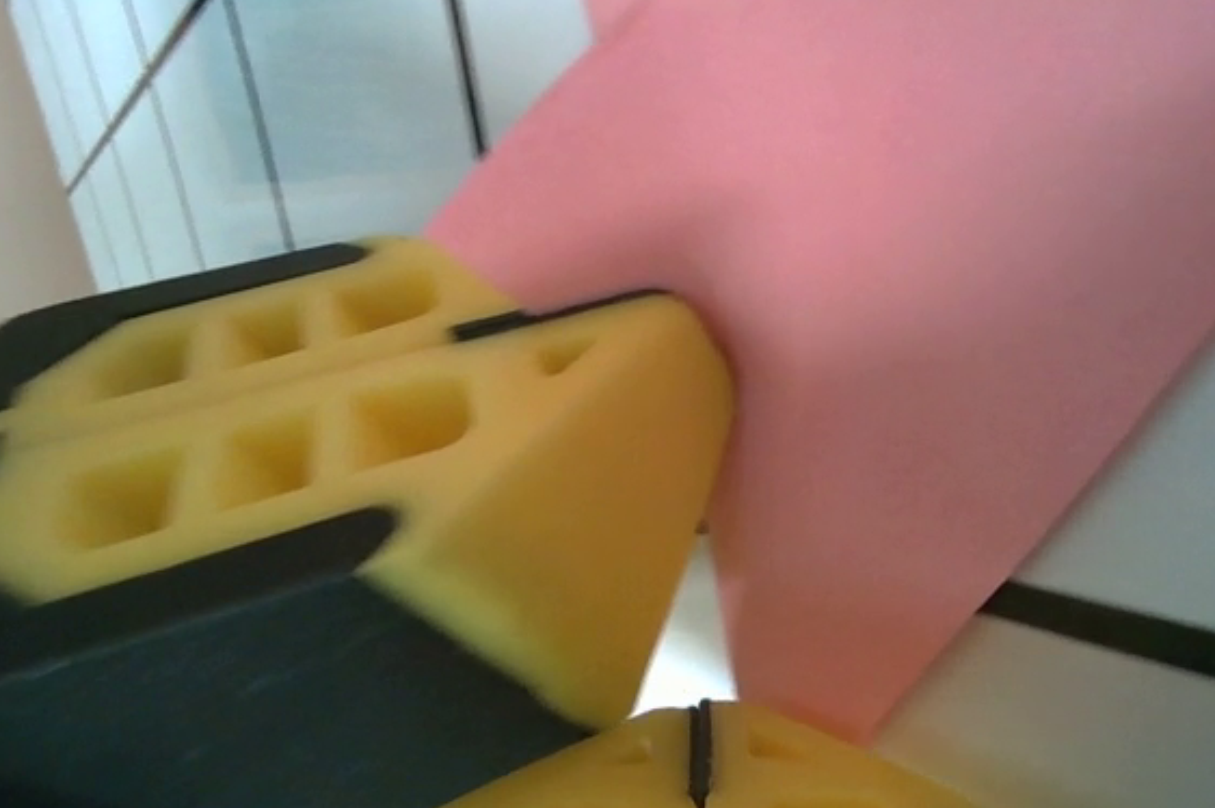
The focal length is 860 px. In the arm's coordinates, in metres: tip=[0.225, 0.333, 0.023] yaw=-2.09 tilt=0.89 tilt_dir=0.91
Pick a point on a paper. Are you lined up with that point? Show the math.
Paper: at (965, 169)
Spot straight below the gripper: (769, 714)
Offset right in the picture ~ 0.020 m
Offset up in the picture ~ 0.061 m
Picture right, in the arm's axes = (cos(yaw), sin(yaw)) = (cos(-2.09), sin(-2.09)) = (-0.496, -0.868)
Picture up, in the arm's axes = (-sin(yaw), cos(yaw)) = (0.868, -0.496)
Move = offset right * picture right + offset up * picture up = 0.020 * (-0.496, -0.868) + 0.061 * (0.868, -0.496) = (0.043, -0.048) m
New position = tip + move = (0.225, 0.333) + (0.043, -0.048) = (0.268, 0.285) m
Distance to move = sqrt(0.043**2 + (-0.048)**2) = 0.064 m
Lined up (within 0.02 m)? 0.064 >= 0.02, so no
